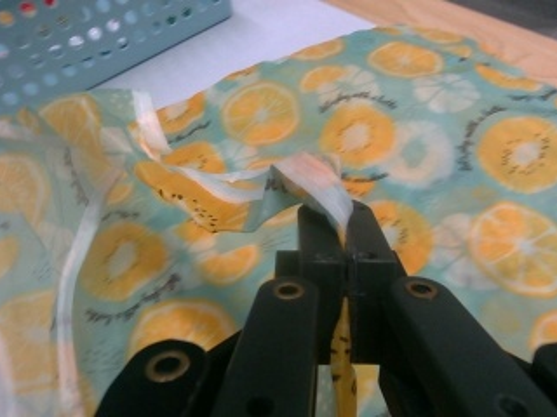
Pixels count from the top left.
Determine whether pixel [161, 324] is positioned farther from the camera than pixel [255, 23]. (yes/no)

no

I'm trying to tell which is farther from the camera, pixel [248, 143] or pixel [448, 282].

pixel [248, 143]

I want to know how far pixel [195, 65] is from the camera.

12.2 inches

